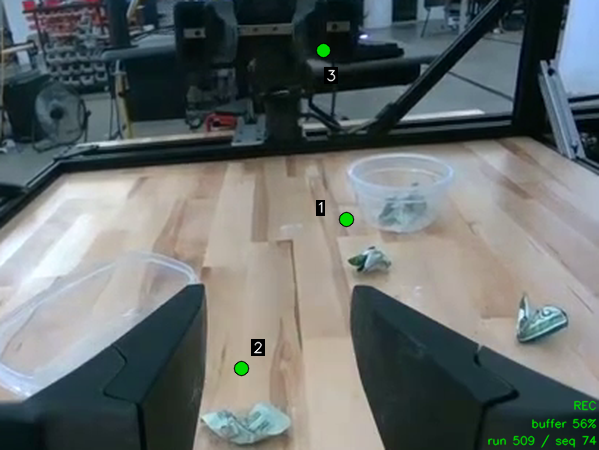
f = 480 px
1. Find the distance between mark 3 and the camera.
About 48 cm from the camera.
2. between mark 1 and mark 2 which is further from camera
I think mark 1.
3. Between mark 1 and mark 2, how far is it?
approx 20 cm
